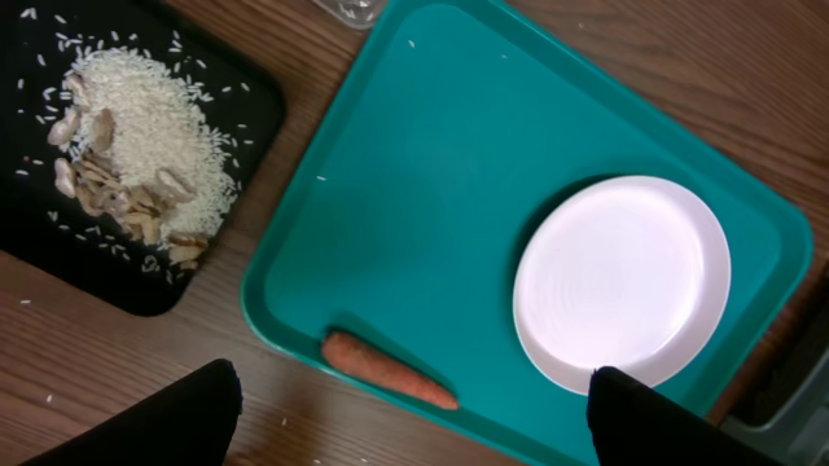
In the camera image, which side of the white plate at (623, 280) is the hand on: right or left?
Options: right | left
left
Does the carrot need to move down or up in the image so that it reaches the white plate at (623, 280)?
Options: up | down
up
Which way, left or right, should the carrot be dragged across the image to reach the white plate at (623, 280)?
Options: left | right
right
